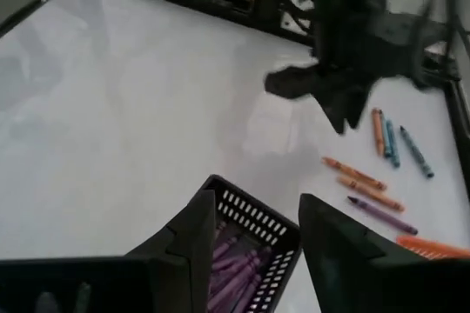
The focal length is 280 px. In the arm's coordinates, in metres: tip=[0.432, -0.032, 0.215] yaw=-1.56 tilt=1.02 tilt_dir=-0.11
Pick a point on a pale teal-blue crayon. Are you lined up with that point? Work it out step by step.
Pale teal-blue crayon: pixel (396, 162)
Going straight down, the gripper lands at: (200, 304)
Gap right in the image ≈ 0.270 m
Gap up in the image ≈ 0.190 m
Image right, in the arm's axes = (cos(yaw), sin(yaw)) = (cos(-1.56), sin(-1.56)) = (0.011, -1.000)
Image up, in the arm's axes = (-sin(yaw), cos(yaw)) = (1.000, 0.011)
Move = gap right × image right + gap up × image up = 0.270 × (0.011, -1.000) + 0.190 × (1.000, 0.011) = (0.193, -0.268) m
Target = tip + move = (0.432, -0.032) + (0.193, -0.268) = (0.625, -0.300) m
Distance to move = √(0.193² + (-0.268)²) = 0.330 m
Lined up (within 0.02 m)? 0.330 ≥ 0.02, so no
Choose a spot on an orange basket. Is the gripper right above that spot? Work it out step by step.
Orange basket: pixel (433, 250)
Going straight down, the gripper lands at: (200, 304)
Gap right in the image ≈ 0.233 m
Gap up in the image ≈ 0.047 m
Image right, in the arm's axes = (cos(yaw), sin(yaw)) = (cos(-1.56), sin(-1.56)) = (0.011, -1.000)
Image up, in the arm's axes = (-sin(yaw), cos(yaw)) = (1.000, 0.011)
Move = gap right × image right + gap up × image up = 0.233 × (0.011, -1.000) + 0.047 × (1.000, 0.011) = (0.050, -0.232) m
Target = tip + move = (0.432, -0.032) + (0.050, -0.232) = (0.482, -0.264) m
Distance to move = √(0.050² + (-0.232)²) = 0.237 m
Lined up (within 0.02 m)? 0.237 ≥ 0.02, so no
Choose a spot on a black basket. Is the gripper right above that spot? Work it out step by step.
Black basket: pixel (241, 211)
Going straight down, the gripper lands at: (200, 304)
Gap right in the image ≈ 0.035 m
Gap up in the image ≈ 0.086 m
Image right, in the arm's axes = (cos(yaw), sin(yaw)) = (cos(-1.56), sin(-1.56)) = (0.011, -1.000)
Image up, in the arm's axes = (-sin(yaw), cos(yaw)) = (1.000, 0.011)
Move = gap right × image right + gap up × image up = 0.035 × (0.011, -1.000) + 0.086 × (1.000, 0.011) = (0.086, -0.034) m
Target = tip + move = (0.432, -0.032) + (0.086, -0.034) = (0.518, -0.066) m
Distance to move = √(0.086² + (-0.034)²) = 0.092 m
Lined up (within 0.02 m)? 0.092 ≥ 0.02, so no
